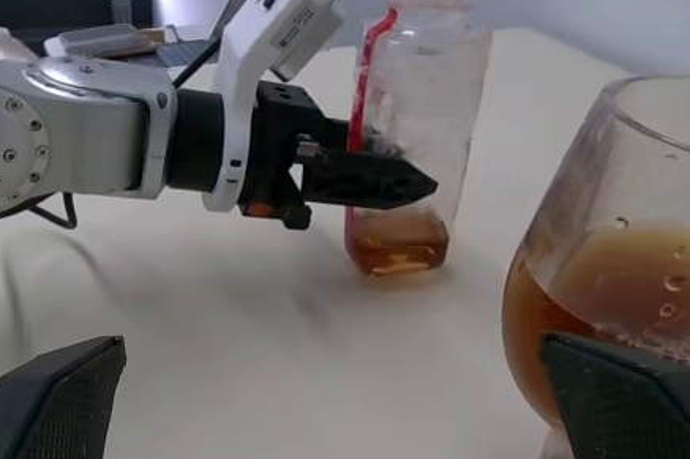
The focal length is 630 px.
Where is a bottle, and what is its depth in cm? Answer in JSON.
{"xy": [422, 68], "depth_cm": 30.0}
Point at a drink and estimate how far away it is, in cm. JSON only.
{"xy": [663, 289], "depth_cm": 13.8}
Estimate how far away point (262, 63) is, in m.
0.28
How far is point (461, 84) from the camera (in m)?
0.31
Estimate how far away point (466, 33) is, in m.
0.30
